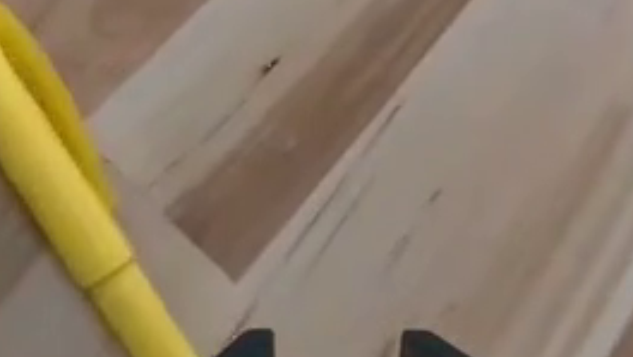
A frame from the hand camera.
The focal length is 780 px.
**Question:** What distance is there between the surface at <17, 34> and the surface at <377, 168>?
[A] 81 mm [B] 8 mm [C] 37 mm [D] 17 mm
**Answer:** A

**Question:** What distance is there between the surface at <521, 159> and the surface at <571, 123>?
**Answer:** 21 mm

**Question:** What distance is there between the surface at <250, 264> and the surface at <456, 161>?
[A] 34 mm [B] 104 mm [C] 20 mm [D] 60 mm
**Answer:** D

